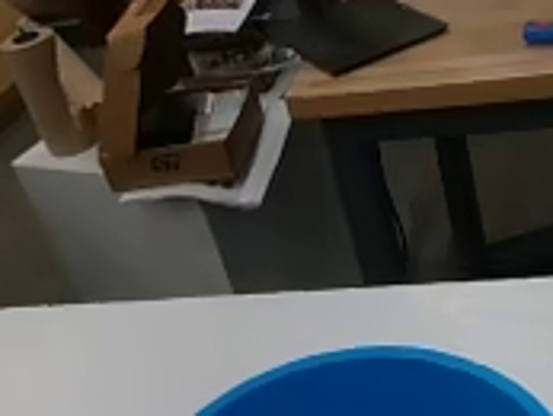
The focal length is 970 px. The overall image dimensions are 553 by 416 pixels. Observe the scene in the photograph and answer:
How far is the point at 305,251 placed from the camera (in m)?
1.77

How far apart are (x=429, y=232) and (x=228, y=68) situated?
73.4 cm

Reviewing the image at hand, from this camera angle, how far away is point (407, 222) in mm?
2212

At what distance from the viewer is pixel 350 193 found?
1.20 meters

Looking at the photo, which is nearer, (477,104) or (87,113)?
(477,104)

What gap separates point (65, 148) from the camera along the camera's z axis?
1.61 m

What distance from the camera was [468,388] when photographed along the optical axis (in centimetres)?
37.0

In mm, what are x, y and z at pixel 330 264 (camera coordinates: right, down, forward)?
(104, 108, 1865)

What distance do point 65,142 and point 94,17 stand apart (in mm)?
2194

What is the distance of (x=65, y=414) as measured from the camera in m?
0.57

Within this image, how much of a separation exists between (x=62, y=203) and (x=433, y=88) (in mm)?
808

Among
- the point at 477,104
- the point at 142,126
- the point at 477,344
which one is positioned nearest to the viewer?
the point at 477,344

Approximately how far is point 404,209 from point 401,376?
1.88 m

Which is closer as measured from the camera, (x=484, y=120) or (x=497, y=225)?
(x=484, y=120)

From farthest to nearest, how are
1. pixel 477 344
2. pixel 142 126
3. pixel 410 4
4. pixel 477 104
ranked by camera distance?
pixel 142 126 → pixel 410 4 → pixel 477 104 → pixel 477 344

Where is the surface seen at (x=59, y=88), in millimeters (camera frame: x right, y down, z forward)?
(-335, -186, 1555)

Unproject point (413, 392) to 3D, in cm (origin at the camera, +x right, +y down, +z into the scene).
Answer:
(5.6, 7.5, 39.1)

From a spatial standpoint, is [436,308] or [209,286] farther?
[209,286]

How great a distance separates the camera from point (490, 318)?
0.54 m

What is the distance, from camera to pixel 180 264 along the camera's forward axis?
1.60 m

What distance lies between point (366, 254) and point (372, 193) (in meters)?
0.09

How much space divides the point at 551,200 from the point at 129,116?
3.629 ft

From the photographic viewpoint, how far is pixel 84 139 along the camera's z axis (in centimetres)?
160.9
